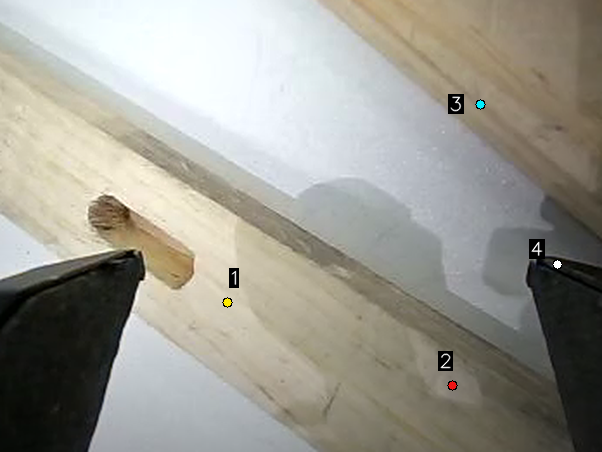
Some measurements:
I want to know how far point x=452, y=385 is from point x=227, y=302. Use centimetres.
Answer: 5.3 cm
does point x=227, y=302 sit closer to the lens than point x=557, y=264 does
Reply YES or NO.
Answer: NO
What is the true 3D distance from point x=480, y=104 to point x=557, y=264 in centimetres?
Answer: 3.7 cm
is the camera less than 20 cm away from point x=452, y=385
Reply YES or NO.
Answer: YES
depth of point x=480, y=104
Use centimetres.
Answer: 10.1 cm
